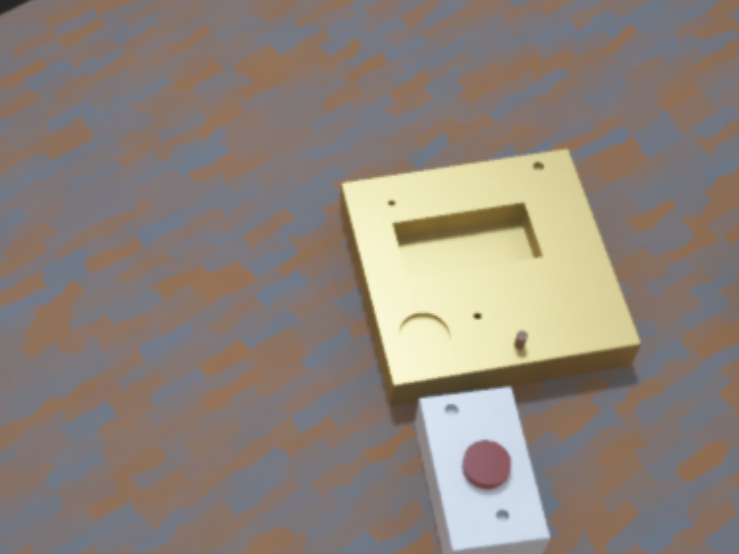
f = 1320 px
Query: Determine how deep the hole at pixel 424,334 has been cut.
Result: About 0.3 cm.
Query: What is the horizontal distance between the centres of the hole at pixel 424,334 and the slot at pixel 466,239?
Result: About 6.5 cm.
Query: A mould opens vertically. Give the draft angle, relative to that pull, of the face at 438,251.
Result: About 90°.
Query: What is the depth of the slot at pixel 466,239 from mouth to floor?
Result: About 1.6 cm.
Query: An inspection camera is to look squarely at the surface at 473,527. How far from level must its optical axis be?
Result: About 90°.
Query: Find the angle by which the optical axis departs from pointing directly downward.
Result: About 33°.
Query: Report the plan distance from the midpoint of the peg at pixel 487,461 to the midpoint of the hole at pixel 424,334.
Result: About 8.2 cm.
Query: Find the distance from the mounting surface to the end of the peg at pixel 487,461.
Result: About 0.6 cm.
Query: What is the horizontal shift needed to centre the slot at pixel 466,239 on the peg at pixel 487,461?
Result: About 13.7 cm.
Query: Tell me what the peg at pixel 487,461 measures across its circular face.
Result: About 2.4 cm.
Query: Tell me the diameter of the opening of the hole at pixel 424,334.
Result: About 2.7 cm.
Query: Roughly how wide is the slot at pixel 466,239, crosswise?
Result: About 3.7 cm.
